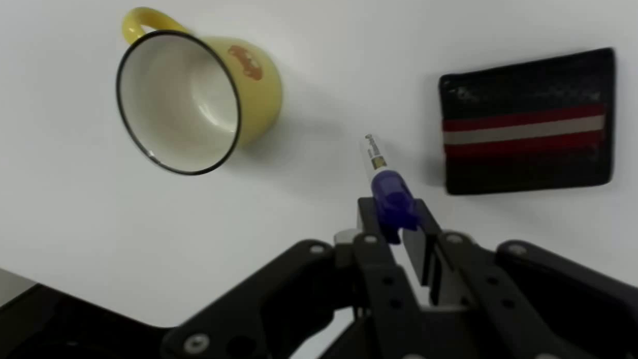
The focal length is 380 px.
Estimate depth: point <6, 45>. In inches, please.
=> Its depth is about 15.3 in.
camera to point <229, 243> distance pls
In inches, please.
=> The camera is 15.8 in from point <229, 243>.
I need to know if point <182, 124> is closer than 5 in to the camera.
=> Nope.
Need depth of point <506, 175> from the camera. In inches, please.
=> About 10.4 in.
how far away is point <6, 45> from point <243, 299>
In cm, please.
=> Approximately 44.6 cm.
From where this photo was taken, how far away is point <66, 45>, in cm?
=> 36.7 cm.
